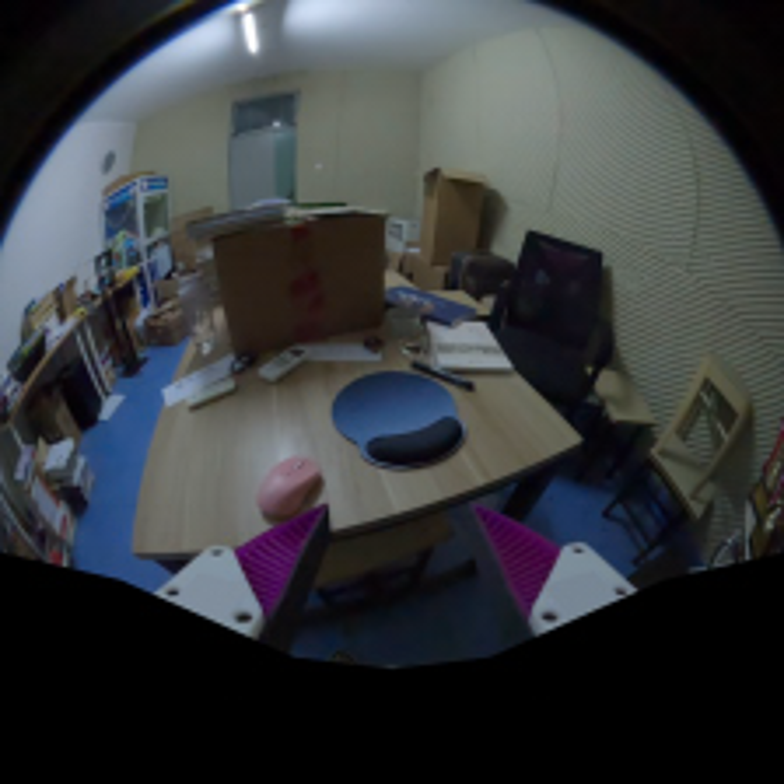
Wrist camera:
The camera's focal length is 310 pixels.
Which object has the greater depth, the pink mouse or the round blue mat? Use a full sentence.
Between the pink mouse and the round blue mat, the greater distance from the camera belongs to the round blue mat.
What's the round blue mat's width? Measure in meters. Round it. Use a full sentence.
The true width of the round blue mat is 0.22 m.
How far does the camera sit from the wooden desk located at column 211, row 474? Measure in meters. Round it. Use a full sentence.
The range from the camera to the wooden desk is 0.42 m.
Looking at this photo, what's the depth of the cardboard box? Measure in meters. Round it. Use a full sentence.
From the viewpoint of this photo, the cardboard box is 0.65 m away.
